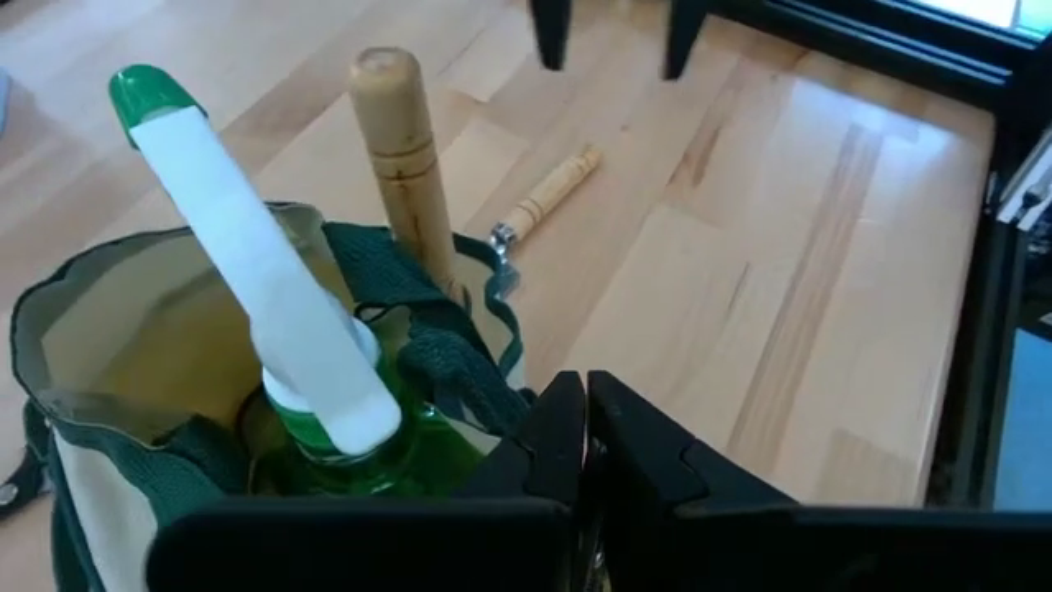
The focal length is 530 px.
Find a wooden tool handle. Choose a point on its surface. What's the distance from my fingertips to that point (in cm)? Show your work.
Where the fingertips would meet: at (580, 394), depth ≈ 11.0 cm
Wooden tool handle: at (388, 99), depth ≈ 11.4 cm
Forward = object depth - fingertip depth = 11.4 - 11.0 = 0.4 cm
Right of the fingertips ≈ -4.1 cm
Down from the fingertips ≈ -6.3 cm
Straight-line distance = sqrt(forward^2 + right^2 + down^2) = sqrt(0.4^2 + (-4.1)^2 + (-6.3)^2) = 7.5 cm
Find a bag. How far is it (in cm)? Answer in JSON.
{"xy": [133, 356], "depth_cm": 14.5}
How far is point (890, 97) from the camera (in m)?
0.40
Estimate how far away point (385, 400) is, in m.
0.10
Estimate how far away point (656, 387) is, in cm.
28.5
